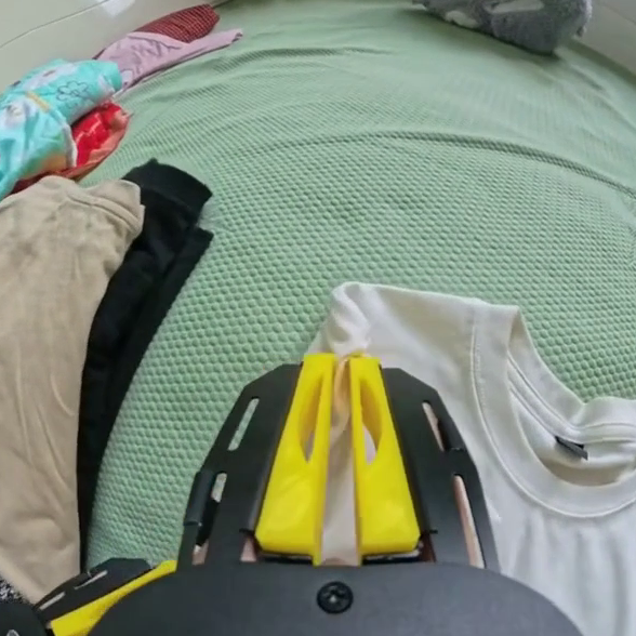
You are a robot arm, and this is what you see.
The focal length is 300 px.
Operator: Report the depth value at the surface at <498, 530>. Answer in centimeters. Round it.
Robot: ~13 cm
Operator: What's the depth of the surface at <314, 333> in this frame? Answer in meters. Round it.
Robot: ~0.19 m
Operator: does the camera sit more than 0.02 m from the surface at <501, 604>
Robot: Yes
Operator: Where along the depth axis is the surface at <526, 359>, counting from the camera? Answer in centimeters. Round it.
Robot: ~15 cm
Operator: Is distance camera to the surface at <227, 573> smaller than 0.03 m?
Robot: No
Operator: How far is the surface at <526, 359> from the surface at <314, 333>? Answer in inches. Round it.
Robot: ~5 in
